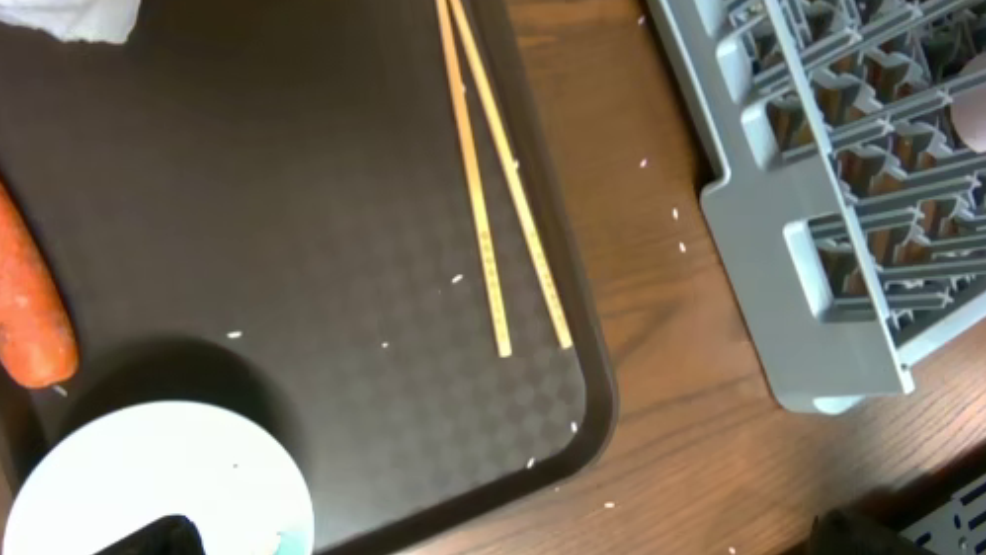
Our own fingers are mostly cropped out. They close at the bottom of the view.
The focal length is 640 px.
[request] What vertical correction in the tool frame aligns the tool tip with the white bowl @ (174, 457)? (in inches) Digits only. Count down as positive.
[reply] 5
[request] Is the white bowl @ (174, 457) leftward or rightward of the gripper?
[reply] left
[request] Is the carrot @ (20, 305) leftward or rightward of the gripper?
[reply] left
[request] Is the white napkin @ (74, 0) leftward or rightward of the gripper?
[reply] left
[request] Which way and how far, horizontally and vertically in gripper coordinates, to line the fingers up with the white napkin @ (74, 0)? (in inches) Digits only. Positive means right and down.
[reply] (-8, -3)
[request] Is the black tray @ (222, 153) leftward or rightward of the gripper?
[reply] left
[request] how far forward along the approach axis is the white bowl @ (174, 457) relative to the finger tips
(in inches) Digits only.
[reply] 7
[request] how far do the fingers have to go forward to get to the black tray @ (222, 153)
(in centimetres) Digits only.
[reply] 26
